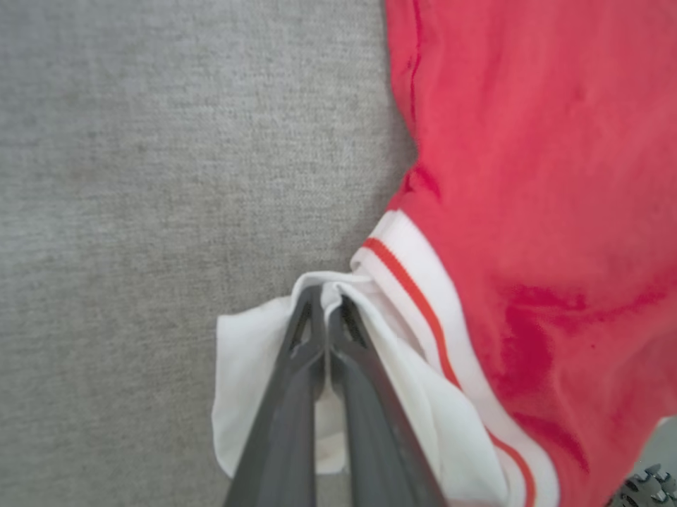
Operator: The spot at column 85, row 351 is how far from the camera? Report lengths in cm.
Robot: ~8.6 centimetres
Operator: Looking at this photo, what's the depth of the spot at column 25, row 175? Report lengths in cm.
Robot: ~7.9 centimetres
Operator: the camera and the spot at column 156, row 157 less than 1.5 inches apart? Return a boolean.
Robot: false
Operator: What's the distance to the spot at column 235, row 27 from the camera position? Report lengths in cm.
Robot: ~9.0 centimetres
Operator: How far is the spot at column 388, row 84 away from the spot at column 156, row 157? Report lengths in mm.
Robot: ~69 millimetres
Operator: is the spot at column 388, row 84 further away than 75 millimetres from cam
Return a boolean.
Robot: true
